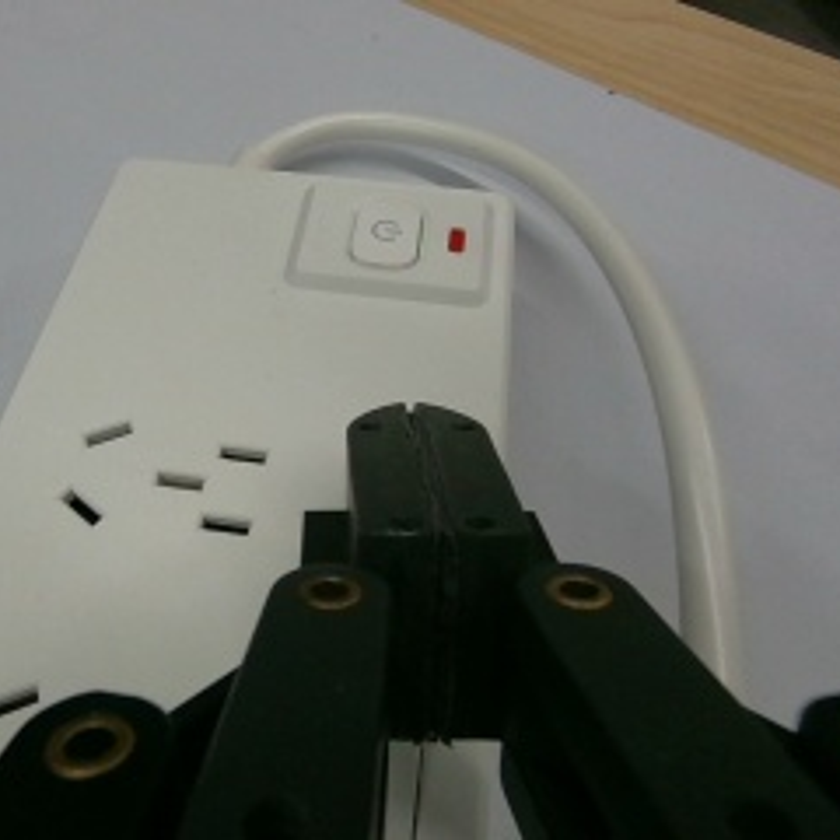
Distance between the power strip seen at (x=281, y=302) and the power button seen at (x=390, y=222) please
Use centimetres. Tell me briefly.

Estimated: 2.8 cm.

Ignore everything else; how wide is the power button seen at (x=390, y=222) in centimetres? Tell me briefly.

roughly 1.2 cm

